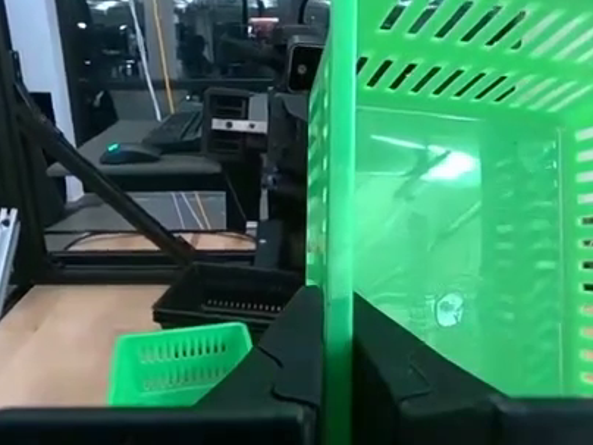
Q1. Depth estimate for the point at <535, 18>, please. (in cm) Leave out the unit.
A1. 15.7

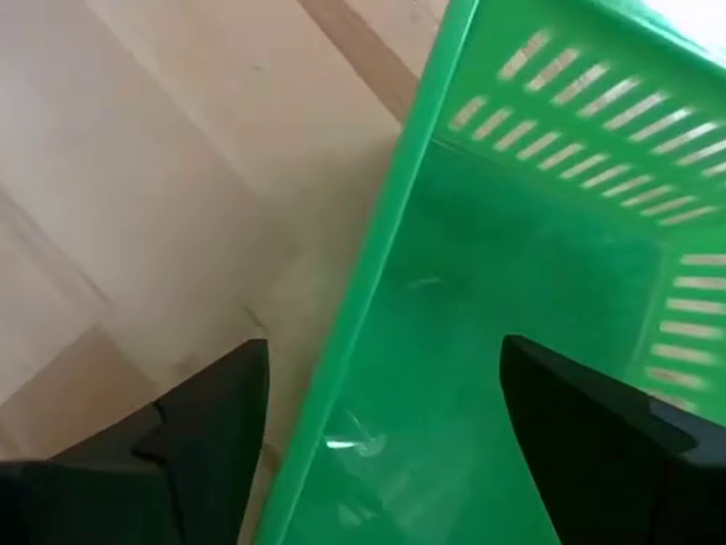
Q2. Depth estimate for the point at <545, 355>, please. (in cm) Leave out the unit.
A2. 9.4

